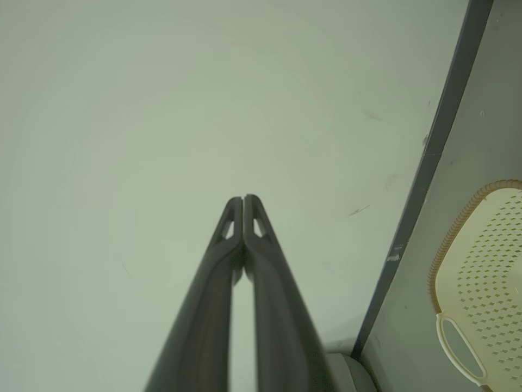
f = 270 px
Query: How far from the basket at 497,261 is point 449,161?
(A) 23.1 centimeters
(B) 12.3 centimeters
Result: A
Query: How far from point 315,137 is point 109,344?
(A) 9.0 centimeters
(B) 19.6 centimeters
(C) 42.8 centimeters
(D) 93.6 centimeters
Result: D
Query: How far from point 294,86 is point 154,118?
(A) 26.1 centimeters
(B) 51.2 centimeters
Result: A
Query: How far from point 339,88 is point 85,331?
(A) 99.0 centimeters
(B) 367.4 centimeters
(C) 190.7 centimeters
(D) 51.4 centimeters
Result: A
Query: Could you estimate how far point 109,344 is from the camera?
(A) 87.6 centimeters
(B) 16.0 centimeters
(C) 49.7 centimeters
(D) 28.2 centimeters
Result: A
